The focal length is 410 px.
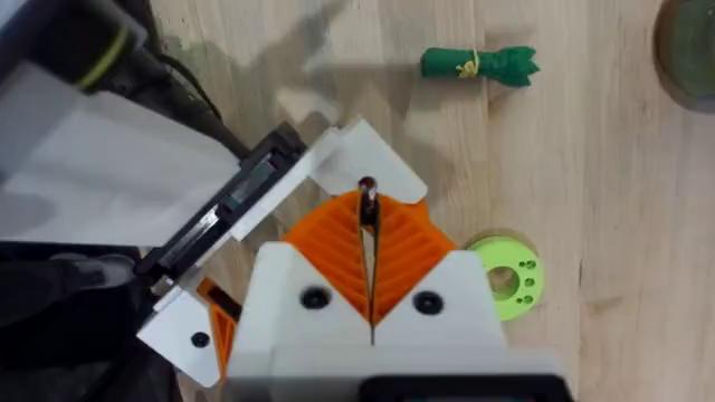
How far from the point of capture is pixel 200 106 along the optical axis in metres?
0.209

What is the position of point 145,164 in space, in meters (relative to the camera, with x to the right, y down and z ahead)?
(-0.078, -0.011, 0.146)

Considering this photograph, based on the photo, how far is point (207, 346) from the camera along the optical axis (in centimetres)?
23.1

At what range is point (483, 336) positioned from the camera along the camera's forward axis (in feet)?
0.357

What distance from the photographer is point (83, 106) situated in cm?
11.4

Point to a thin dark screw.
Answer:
(366,206)

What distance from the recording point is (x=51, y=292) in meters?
1.182

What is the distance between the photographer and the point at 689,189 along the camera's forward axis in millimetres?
400

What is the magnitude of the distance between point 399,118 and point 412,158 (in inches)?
1.55

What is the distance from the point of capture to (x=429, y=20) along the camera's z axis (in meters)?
0.357

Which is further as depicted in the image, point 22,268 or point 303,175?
point 22,268

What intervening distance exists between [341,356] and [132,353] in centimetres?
33.1

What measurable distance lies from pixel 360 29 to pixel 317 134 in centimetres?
10.0

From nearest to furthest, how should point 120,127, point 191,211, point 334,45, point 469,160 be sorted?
point 120,127 < point 191,211 < point 334,45 < point 469,160

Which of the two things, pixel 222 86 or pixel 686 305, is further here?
pixel 686 305

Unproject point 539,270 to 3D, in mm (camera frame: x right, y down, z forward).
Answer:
(174, 75, 403)

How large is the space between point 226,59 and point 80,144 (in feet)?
0.878

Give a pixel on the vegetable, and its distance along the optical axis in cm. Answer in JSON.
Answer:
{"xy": [480, 64], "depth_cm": 34.7}

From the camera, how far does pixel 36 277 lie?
115.4 centimetres
